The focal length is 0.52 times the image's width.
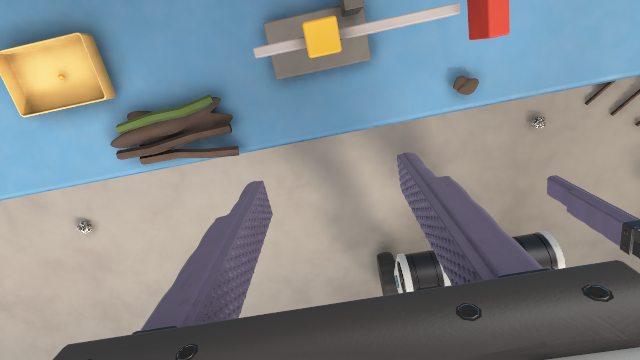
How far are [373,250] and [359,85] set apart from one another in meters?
0.77

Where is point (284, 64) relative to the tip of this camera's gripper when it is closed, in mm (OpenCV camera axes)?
(-73, -216, 421)

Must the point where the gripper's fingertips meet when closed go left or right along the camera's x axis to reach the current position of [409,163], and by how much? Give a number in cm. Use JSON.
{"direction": "right", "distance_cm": 4.0}

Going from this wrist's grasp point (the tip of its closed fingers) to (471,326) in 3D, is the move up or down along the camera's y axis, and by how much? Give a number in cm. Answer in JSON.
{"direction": "down", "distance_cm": 2.4}

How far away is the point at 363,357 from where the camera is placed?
2.45 inches

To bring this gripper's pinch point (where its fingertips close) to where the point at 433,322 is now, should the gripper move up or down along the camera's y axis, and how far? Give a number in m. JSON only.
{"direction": "down", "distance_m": 0.024}

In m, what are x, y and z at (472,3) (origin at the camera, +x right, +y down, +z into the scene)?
(0.232, -0.268, 0.520)

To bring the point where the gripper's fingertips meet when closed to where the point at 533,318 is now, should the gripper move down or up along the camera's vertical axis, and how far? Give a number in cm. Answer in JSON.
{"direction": "down", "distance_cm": 2.2}

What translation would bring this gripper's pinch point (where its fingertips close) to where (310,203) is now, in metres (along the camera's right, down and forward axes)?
(-0.041, 0.080, 1.004)

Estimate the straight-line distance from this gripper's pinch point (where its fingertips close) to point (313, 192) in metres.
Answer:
0.99

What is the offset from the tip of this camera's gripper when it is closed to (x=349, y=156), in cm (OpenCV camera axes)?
(9.2, -8.2, 94.1)

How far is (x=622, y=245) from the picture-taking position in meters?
0.30

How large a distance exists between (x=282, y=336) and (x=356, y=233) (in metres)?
1.20

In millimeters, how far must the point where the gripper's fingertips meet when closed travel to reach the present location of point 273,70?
506

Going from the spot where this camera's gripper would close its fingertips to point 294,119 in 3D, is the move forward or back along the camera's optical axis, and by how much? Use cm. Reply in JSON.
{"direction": "forward", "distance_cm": 48.1}

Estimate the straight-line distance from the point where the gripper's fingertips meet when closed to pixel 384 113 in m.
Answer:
0.51

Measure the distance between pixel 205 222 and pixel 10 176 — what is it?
587 mm

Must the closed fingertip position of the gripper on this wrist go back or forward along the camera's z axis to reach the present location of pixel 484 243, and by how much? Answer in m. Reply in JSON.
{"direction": "back", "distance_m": 0.105}

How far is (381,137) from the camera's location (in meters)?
1.12

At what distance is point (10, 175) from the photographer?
0.74 m
